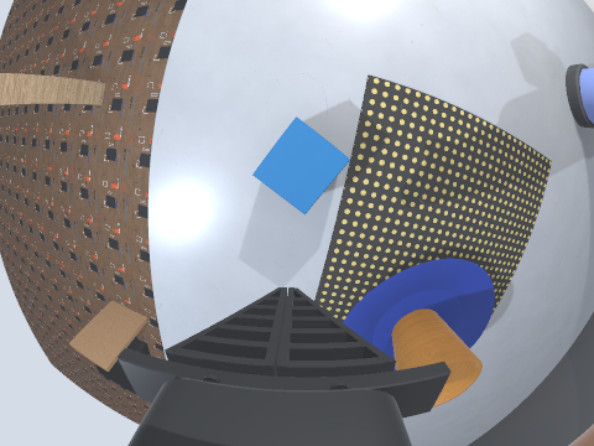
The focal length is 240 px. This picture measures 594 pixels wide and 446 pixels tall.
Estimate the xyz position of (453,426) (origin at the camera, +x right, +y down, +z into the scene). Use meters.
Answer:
(0.397, 0.529, 0.369)

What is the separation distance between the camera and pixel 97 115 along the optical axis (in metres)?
0.971

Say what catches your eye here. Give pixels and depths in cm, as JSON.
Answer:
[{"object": "plate", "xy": [428, 290], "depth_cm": 22.3}, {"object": "cup", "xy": [432, 346], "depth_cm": 17.2}, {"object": "block", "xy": [301, 165], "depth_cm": 15.3}]

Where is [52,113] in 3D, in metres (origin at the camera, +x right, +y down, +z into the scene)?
(-1.768, -0.767, 0.962)

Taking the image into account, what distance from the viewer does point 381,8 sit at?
14.4cm

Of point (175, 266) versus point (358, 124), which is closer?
point (358, 124)

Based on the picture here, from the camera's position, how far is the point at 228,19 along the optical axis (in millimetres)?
157

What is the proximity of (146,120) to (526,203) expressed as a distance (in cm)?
138.0

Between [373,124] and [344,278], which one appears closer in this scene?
[373,124]

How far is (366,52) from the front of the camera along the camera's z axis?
162mm

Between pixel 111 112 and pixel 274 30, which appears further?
pixel 111 112

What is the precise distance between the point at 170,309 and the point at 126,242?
129.0 cm

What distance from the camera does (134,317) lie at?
1349mm

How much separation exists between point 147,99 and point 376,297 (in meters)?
1.295

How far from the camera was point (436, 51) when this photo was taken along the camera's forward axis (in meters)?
0.153

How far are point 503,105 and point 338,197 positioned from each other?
20.1 centimetres

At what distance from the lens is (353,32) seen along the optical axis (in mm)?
156

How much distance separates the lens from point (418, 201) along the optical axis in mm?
198
